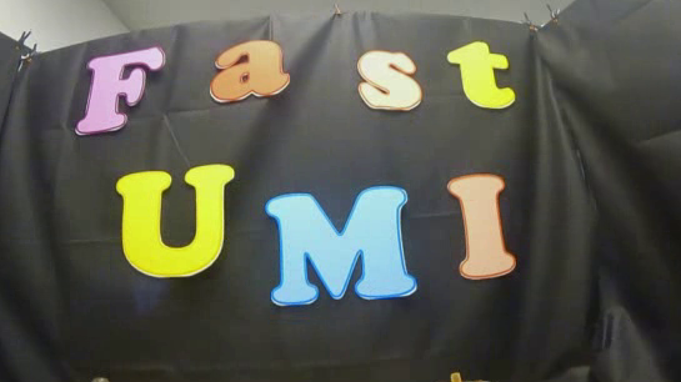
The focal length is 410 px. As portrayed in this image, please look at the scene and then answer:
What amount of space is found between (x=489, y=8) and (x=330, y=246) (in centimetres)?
256.9

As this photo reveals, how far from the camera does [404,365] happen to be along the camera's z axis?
0.926 metres

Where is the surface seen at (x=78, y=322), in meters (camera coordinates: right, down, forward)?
(-0.737, 0.393, 0.886)

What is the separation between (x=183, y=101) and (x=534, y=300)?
1224mm

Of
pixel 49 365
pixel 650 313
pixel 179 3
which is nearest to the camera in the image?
pixel 650 313

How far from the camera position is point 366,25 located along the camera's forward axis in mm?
1292

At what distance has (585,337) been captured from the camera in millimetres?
880

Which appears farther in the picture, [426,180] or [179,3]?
[179,3]

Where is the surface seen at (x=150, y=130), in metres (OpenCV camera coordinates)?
(-0.564, -0.220, 1.098)

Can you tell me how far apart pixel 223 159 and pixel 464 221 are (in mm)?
686

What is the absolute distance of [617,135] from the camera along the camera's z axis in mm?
882

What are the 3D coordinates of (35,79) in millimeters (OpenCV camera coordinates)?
(-1140, -529, 1136)

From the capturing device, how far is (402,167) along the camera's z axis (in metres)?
1.096

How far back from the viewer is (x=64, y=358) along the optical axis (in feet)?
2.776

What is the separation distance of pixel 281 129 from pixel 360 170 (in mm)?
259

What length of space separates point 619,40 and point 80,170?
5.306 feet

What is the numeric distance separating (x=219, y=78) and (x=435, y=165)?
2.361 feet

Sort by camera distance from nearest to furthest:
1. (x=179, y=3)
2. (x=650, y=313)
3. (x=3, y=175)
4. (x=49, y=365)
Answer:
1. (x=650, y=313)
2. (x=49, y=365)
3. (x=3, y=175)
4. (x=179, y=3)

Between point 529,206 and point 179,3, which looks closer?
point 529,206

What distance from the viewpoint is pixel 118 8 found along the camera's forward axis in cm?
265.4

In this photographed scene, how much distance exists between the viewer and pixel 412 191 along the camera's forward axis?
1073mm

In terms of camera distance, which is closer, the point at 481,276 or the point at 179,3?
the point at 481,276

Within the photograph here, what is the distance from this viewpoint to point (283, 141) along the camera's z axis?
1103 mm
